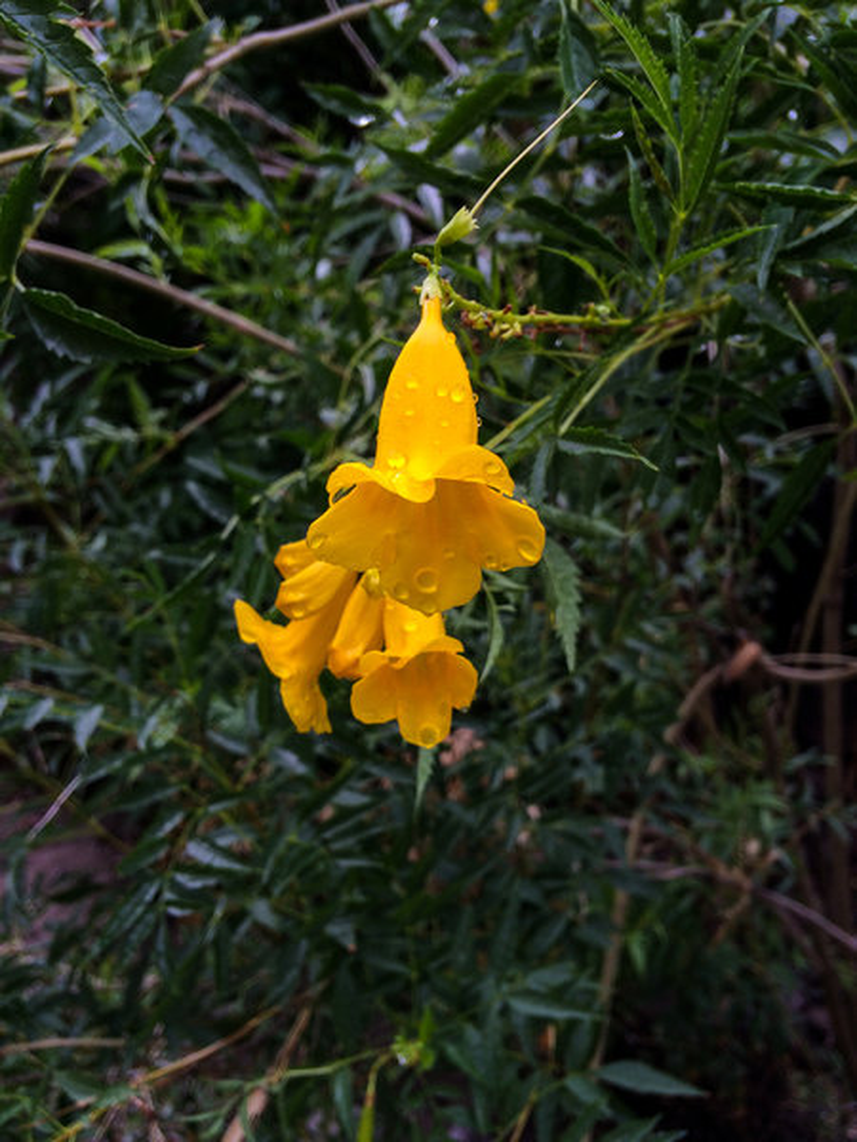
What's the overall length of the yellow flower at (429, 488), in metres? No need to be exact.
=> Approximately 0.05 m
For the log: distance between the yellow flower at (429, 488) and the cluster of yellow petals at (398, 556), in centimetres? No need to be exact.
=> Approximately 1 cm
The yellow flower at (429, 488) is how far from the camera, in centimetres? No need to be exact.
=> Approximately 19 cm
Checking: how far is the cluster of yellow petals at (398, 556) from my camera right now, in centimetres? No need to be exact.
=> Approximately 19 cm
